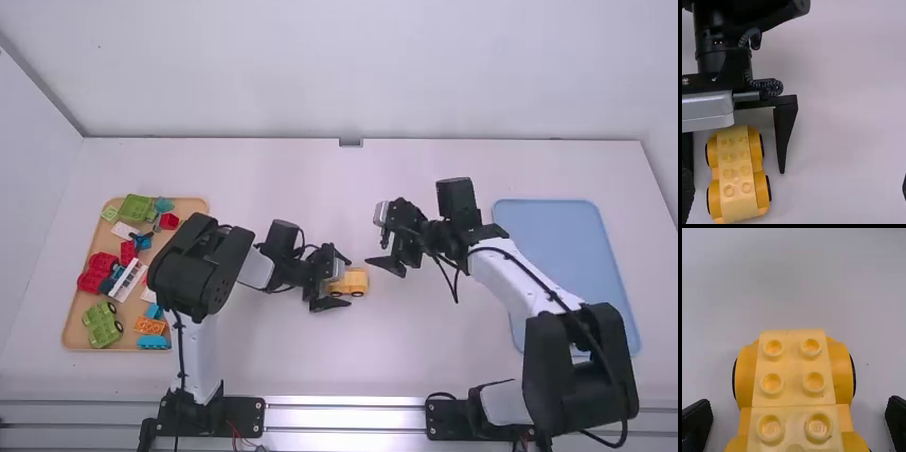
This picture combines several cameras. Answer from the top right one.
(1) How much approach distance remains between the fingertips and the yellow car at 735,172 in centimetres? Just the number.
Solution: 8.5
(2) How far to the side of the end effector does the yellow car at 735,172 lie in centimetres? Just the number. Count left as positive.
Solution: +5.9
